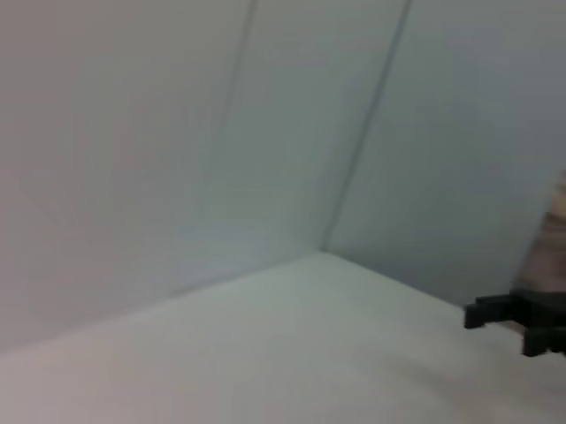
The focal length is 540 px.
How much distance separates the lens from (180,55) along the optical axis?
468 mm

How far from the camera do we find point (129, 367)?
48.3cm

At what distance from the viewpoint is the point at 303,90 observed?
67.1cm

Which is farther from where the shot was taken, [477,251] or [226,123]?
[477,251]

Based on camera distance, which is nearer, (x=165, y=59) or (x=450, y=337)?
(x=165, y=59)

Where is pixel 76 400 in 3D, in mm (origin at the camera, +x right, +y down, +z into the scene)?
(-155, 145, 422)

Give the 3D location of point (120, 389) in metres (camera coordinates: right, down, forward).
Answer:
(-0.130, 0.145, 0.451)

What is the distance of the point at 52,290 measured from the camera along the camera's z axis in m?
0.45

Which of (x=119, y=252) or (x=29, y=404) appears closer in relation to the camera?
(x=29, y=404)

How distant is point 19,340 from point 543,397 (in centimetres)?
57.1

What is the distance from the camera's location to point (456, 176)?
927 millimetres

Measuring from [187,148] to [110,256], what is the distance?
0.12 metres

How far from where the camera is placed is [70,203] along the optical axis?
0.42m

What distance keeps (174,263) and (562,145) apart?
666 millimetres

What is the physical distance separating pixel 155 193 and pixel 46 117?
0.14 meters

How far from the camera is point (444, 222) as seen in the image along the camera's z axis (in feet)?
3.11

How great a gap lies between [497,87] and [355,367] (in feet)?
1.79

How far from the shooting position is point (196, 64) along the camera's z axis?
48.9 centimetres

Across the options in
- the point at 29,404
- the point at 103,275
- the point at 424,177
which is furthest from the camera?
the point at 424,177

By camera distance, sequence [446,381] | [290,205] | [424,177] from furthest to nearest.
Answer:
[424,177] > [290,205] > [446,381]

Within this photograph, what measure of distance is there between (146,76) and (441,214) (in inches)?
25.52

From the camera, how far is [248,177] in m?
0.64

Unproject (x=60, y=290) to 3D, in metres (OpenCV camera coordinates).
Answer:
(-0.184, 0.064, 0.461)
